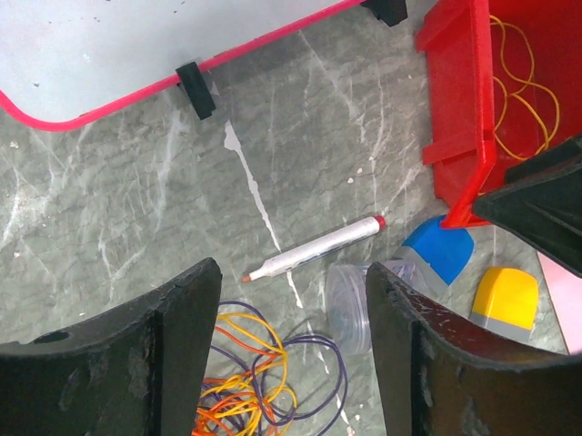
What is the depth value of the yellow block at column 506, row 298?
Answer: around 29.0 centimeters
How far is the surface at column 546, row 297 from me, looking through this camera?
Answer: around 31.9 centimeters
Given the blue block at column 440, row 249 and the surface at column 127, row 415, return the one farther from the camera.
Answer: the blue block at column 440, row 249
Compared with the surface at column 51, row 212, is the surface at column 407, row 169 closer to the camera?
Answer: no
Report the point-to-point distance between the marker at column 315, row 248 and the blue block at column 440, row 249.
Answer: around 9.2 centimeters
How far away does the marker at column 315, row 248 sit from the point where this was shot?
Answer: around 27.9 centimeters
